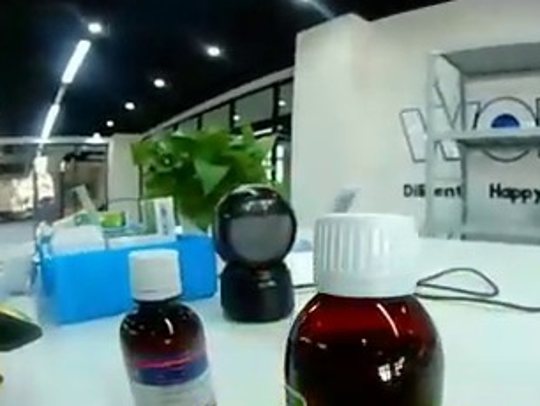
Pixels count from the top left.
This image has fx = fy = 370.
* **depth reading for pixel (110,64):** 4.54 m.
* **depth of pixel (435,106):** 2.19 m.
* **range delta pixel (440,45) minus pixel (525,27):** 0.56 m.
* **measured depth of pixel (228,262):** 0.39 m.
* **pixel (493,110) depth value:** 2.27 m.
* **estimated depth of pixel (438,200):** 2.57 m.
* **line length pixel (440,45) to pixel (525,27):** 0.72 m.
